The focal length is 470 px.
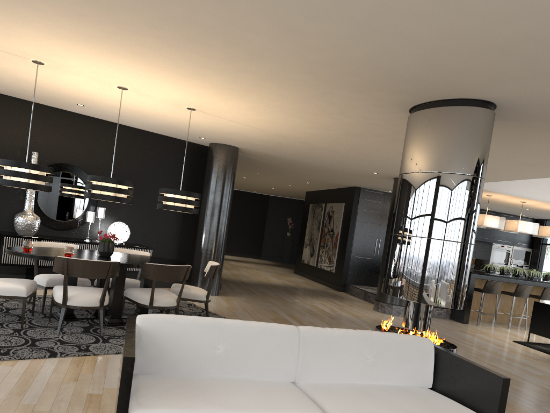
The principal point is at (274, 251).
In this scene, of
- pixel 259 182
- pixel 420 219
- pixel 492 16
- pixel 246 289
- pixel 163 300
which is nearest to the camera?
pixel 492 16

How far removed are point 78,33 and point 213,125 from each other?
3069mm

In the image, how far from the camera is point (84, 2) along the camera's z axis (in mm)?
3287

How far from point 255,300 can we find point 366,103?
4.88 metres

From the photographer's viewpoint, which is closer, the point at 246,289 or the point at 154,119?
the point at 154,119

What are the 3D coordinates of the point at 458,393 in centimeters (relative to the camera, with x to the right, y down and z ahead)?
(112, 86, 289)

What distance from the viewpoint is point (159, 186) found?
8.48m

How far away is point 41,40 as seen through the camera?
4228mm

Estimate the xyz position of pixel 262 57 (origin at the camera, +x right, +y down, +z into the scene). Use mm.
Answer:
(-103, -1582, 3868)

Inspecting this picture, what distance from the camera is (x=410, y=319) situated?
453cm

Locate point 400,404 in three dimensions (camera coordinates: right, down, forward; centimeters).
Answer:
(70, 84, 262)

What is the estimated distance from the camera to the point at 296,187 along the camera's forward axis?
48.4 ft

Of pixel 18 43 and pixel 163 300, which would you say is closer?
pixel 18 43

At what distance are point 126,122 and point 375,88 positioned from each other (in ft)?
16.0

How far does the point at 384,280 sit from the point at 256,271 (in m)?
9.99

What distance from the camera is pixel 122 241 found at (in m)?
7.65

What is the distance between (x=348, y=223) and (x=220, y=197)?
4734 millimetres

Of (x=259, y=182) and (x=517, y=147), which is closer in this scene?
(x=517, y=147)

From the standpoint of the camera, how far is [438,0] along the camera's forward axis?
2.60 m

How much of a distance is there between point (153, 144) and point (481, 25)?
647 centimetres

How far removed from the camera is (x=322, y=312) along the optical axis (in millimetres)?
8599

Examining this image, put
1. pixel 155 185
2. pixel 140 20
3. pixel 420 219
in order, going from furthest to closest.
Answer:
pixel 155 185 → pixel 420 219 → pixel 140 20

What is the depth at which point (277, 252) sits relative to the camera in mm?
20094
